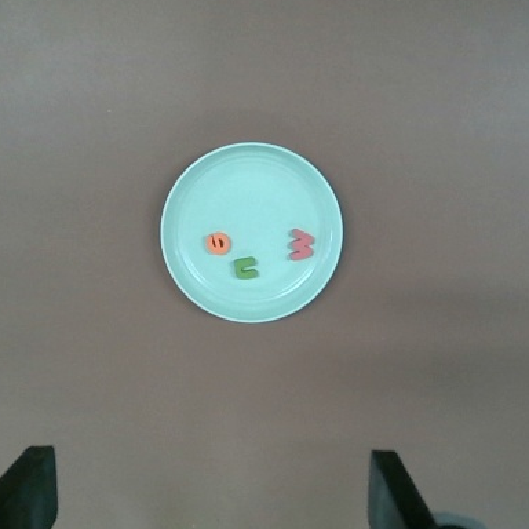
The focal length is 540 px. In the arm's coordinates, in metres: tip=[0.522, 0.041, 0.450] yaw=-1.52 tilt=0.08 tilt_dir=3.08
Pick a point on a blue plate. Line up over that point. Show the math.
Blue plate: at (251, 223)
Spot straight below the gripper: (242, 244)
Error right in the image ≈ 0.010 m
Error up in the image ≈ 0.024 m
Image right, in the arm's axes = (cos(yaw), sin(yaw)) = (cos(-1.52), sin(-1.52)) = (0.051, -0.999)
Image up, in the arm's axes = (-sin(yaw), cos(yaw)) = (0.999, 0.051)
Move = error right · image right + error up · image up = 0.010 · (0.051, -0.999) + 0.024 · (0.999, 0.051) = (0.024, -0.009) m
Target = tip + move = (0.522, 0.041) + (0.024, -0.009) = (0.546, 0.032) m
Distance to move = √(0.024² + (-0.009)²) = 0.026 m
Lined up to begin with (within 0.02 m)? 0.026 ≥ 0.02, so no
